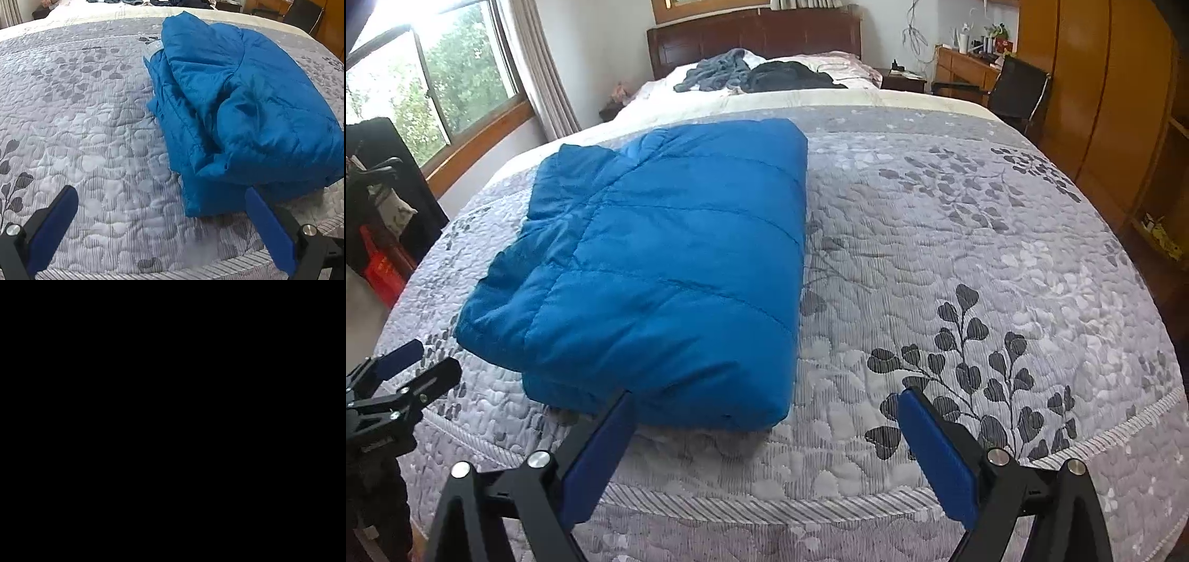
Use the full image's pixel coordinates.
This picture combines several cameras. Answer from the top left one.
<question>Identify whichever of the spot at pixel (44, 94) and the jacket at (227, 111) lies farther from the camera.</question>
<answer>The spot at pixel (44, 94).</answer>
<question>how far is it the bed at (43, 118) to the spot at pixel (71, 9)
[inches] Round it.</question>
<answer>80 inches.</answer>
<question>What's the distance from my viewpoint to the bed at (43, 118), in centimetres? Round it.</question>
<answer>28 centimetres.</answer>
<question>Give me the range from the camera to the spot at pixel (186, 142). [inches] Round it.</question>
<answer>7 inches.</answer>
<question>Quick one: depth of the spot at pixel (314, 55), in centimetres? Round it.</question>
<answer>55 centimetres.</answer>
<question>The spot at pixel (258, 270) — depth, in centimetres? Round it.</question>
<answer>17 centimetres.</answer>
